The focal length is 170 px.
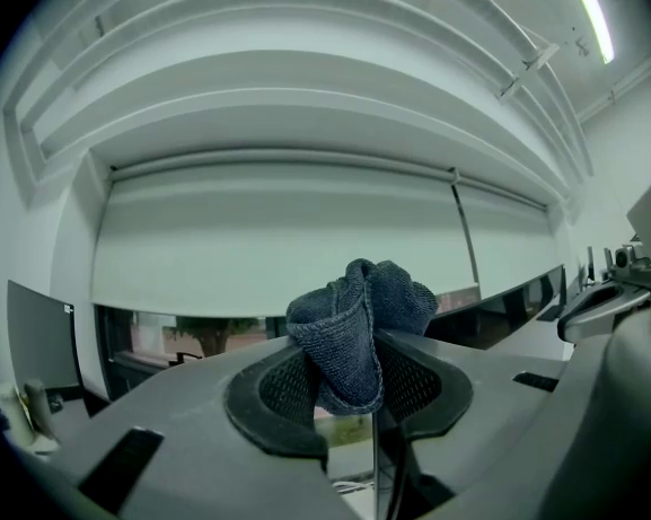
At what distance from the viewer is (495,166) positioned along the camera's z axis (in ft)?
1.994

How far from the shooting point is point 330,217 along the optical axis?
599 mm

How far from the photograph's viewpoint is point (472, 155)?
572 millimetres

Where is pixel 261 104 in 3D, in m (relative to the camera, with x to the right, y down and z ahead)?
(-0.217, -0.484, 0.406)

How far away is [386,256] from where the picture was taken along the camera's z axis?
0.599m

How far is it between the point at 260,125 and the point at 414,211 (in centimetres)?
69.6

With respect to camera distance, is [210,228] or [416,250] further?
[416,250]

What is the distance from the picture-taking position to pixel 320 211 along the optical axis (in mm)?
599

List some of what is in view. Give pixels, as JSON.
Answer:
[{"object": "cloth", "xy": [354, 336]}]

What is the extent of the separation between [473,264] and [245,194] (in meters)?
1.048

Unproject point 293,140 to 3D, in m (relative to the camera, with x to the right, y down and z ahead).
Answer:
(-0.132, -0.458, 0.570)

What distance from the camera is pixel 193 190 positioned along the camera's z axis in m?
0.549

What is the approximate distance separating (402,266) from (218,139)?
857 millimetres

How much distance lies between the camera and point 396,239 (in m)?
0.618

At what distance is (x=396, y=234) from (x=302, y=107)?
563 mm

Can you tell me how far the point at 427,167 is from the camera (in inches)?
26.36
